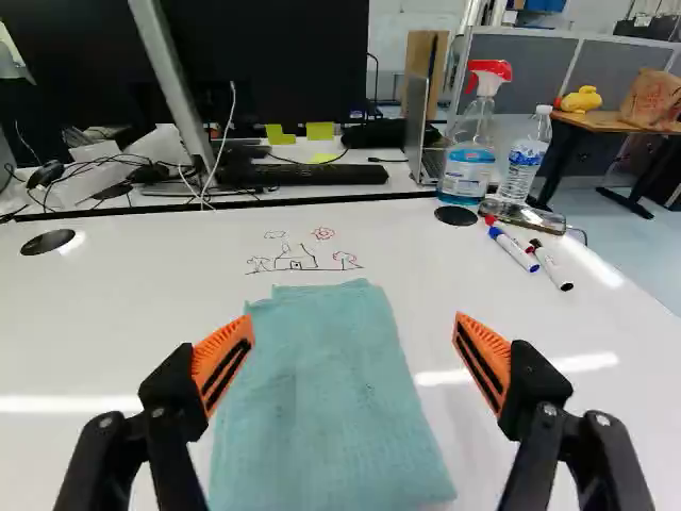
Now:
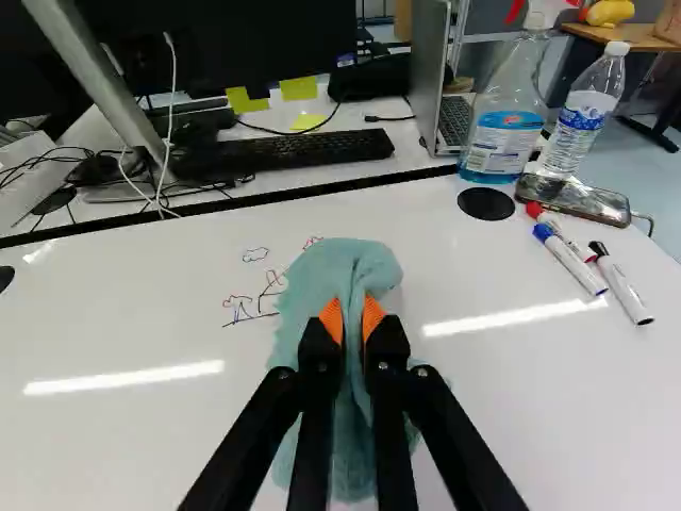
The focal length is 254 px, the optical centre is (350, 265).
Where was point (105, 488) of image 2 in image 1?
[143, 359]
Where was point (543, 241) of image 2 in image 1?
[494, 238]
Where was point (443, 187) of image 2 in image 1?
[424, 205]
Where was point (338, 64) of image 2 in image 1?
[351, 115]
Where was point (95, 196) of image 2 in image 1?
[149, 190]
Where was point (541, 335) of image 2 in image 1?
[486, 292]
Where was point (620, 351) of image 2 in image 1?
[546, 305]
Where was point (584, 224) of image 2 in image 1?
[529, 231]
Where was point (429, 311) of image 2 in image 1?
[404, 274]
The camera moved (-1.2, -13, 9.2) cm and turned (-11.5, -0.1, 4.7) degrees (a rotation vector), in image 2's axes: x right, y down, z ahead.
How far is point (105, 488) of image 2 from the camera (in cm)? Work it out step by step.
Match in image 1: (143, 359)
Lens distortion: too large to triangulate
Depth by eye ≈ 21.2 cm
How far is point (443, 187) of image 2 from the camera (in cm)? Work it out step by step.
Match in image 1: (424, 205)
Lens distortion: small
Without the rotation = (424, 205) rotated by (11.5, 0.1, -4.7) degrees = (422, 141)
Disparity in y = 141 − 187 = -46 px
Pixels from centre = 141 − 265 = -124 px
Depth = (focal length × move down − pixels from centre × move ahead) / disparity = (254 × (-13) − (-124) × 9.2) / (-46) = (-3302 − (-1140.8)) / (-46) = -2161.2 / (-46) = 47.0 cm
